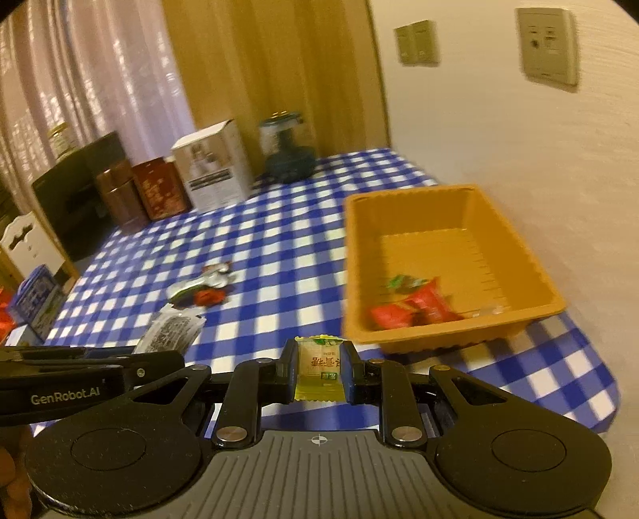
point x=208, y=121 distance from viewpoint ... 26.3 inches
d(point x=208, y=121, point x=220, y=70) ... 5.6 inches
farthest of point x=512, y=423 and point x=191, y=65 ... Point x=191, y=65
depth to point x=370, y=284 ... 13.6 inches
